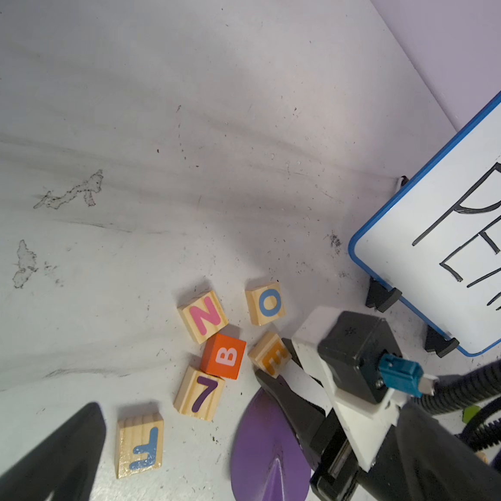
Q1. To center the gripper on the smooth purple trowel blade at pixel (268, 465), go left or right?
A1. It's right for the smooth purple trowel blade at pixel (268, 465).

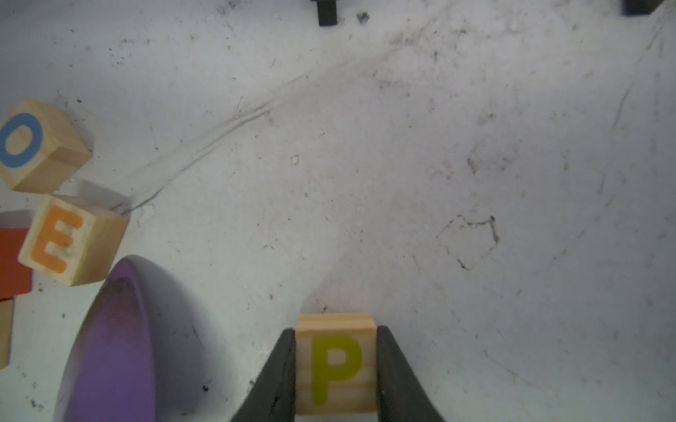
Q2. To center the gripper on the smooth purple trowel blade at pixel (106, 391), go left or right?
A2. It's left for the smooth purple trowel blade at pixel (106, 391).

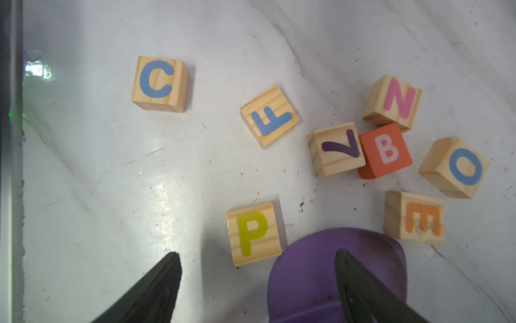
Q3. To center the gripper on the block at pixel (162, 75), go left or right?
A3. It's left for the block at pixel (162, 75).

